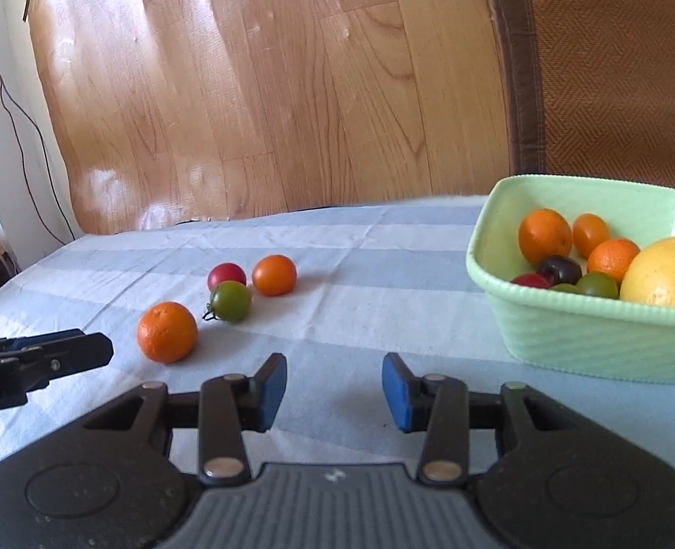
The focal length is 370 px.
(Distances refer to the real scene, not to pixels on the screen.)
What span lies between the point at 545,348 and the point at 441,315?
2.85 inches

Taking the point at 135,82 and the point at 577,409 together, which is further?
the point at 135,82

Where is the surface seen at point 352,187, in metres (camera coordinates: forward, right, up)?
(0.424, 0.018, 0.101)

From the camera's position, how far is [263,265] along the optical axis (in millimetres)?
260

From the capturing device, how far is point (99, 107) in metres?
0.476

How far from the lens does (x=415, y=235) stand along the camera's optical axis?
321mm

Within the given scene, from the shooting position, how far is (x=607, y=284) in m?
0.150

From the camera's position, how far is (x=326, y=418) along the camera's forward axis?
0.523ft

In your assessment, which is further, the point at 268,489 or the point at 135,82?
the point at 135,82

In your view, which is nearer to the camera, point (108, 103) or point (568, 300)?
point (568, 300)

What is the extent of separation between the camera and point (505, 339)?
0.165 m

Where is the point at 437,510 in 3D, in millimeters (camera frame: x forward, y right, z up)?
(46, 15, -36)

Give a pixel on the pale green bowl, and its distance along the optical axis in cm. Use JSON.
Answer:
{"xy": [604, 333], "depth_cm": 11.7}

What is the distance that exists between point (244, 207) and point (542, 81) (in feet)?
1.266

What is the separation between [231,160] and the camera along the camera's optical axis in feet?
1.483

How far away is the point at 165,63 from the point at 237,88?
0.128m

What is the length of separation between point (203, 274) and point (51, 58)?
58.6cm

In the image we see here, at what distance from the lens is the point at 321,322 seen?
0.739 ft
